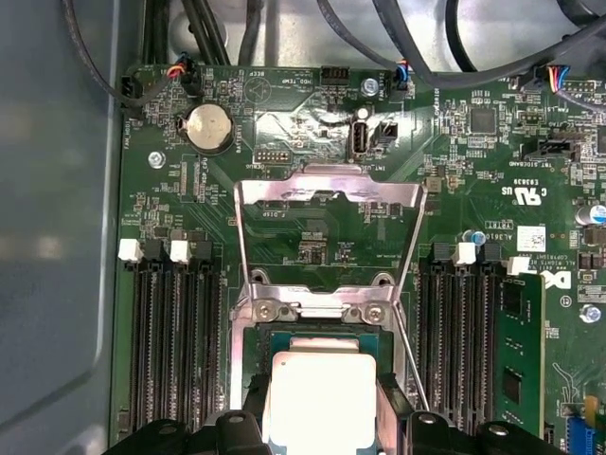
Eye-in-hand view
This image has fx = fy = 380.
Query: distance from camera to the surface at x=393, y=220? Answer in centimetres. Roughly is fine.
Result: 17
Query: depth of the cpu at x=318, y=397
Answer in centimetres. Roughly is fine.
Result: 15
Query: The surface at x=19, y=387 to the surface at x=589, y=143, how far? Answer in centimetres. Roughly is fine.
Result: 24
Query: Distance of the dark metal-framed socket at x=251, y=313 from the lens? Answer in centimetres. Roughly is fine.
Result: 16
Query: Measure the straight-line distance from the dark metal-framed socket at x=251, y=313 to the cpu at x=318, y=397. Answer in centimetres. Roughly is fine.
Result: 4
Query: How far does the camera sit from the surface at x=289, y=213? Answer in centimetres. Roughly is fine.
Result: 17
Query: how far away is the surface at x=361, y=207 from the camera in this shot
Answer in centimetres. Roughly is fine.
Result: 17
Query: In this picture, how far from the camera is the surface at x=19, y=387? Answer in centimetres. Roughly is fine.
Result: 11
